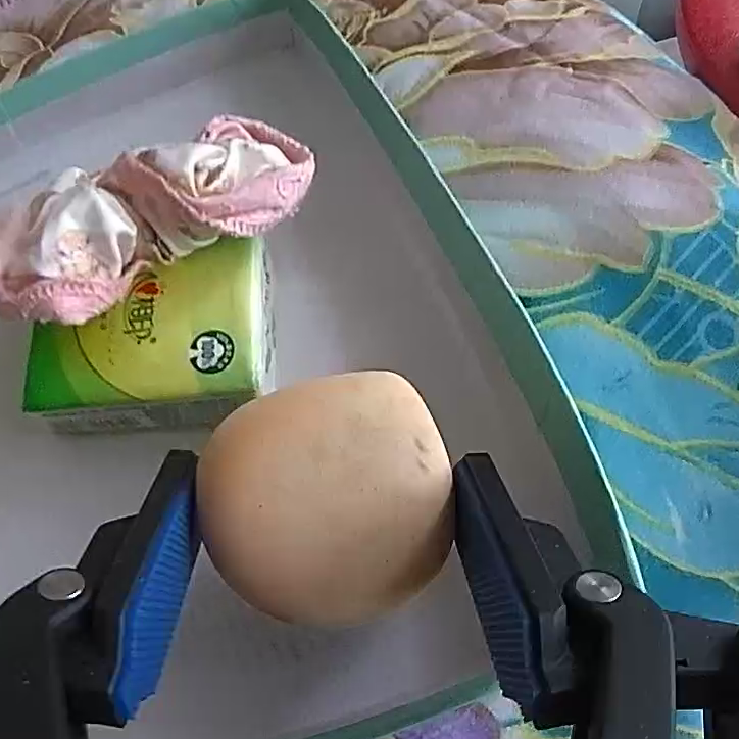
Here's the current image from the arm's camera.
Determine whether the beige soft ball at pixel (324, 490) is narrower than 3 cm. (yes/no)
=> no
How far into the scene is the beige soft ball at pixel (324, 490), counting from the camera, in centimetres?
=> roughly 10.3 cm
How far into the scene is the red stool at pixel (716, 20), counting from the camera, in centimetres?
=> roughly 24.4 cm
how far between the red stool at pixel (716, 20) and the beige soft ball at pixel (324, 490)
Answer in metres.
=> roughly 0.295 m
